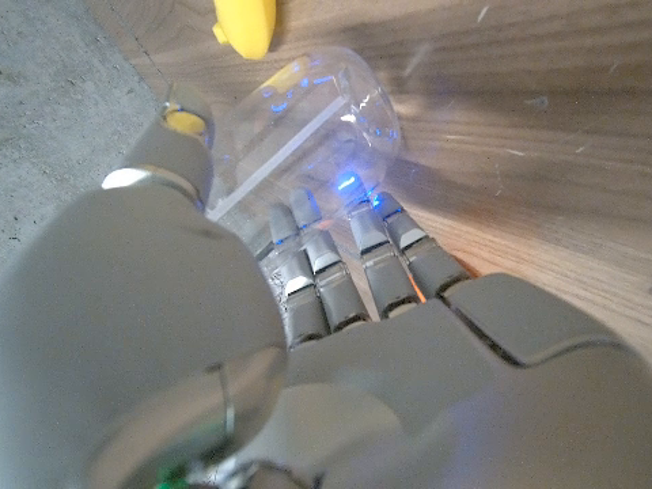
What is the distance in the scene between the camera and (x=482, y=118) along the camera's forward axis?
0.130 meters

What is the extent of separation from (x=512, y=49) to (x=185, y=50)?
37.7 centimetres

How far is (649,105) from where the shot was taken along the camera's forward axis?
85 mm

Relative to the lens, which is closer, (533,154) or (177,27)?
(533,154)

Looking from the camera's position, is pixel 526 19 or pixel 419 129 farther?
pixel 419 129

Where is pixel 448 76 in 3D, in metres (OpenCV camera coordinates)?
(0.053, -0.066, 0.129)

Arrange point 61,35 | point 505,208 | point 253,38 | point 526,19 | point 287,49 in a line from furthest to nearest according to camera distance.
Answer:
point 61,35 → point 287,49 → point 253,38 → point 505,208 → point 526,19

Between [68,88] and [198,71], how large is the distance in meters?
0.499

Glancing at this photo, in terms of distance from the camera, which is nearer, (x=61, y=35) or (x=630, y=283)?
(x=630, y=283)

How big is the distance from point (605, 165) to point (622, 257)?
0.143ft

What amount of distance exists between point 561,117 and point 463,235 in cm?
9.7

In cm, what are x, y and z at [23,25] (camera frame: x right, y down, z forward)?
(-56.5, -37.8, 62.0)

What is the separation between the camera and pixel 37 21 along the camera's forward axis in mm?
628

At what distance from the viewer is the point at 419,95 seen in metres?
0.149

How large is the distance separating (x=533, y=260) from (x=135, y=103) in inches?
34.11

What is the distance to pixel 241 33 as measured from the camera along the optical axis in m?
0.185

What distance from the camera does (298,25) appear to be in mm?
185

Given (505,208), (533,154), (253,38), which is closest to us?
(533,154)

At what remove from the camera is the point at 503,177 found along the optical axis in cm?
14.1

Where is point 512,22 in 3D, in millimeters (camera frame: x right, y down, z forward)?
(62, -68, 99)

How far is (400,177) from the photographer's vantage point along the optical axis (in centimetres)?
20.7

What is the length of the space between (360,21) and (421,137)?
0.198ft

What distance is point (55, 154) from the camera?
69.8cm
